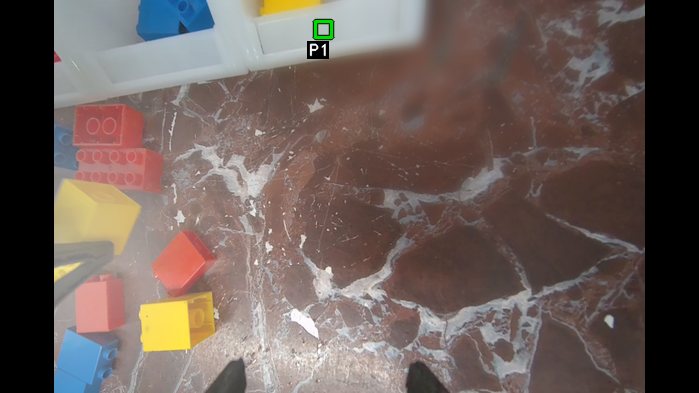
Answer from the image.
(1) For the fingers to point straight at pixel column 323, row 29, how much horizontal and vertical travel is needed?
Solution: Right: 3 mm; up: 110 mm.
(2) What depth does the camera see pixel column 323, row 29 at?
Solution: 176 mm.
